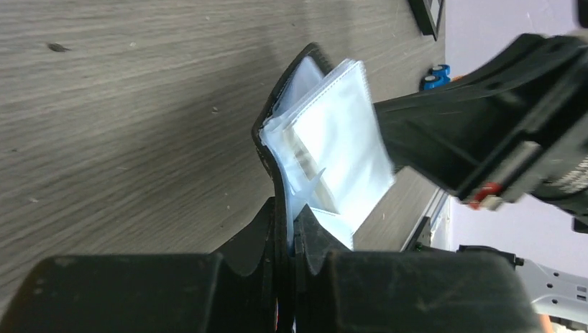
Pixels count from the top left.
the point at (19, 186) z distance from camera = 114 mm.
farther item, the point at (539, 247) vs the point at (356, 75) = The point at (539, 247).
depth excess of the point at (49, 166) over the point at (242, 321) = 67 mm.
est. distance the point at (19, 186) to the point at (474, 183) = 220 mm.
Euclidean the point at (242, 321)–the point at (345, 68) = 135 mm.
camera depth of the point at (345, 68) = 158 mm.
the point at (474, 183) range from camera = 182 mm.
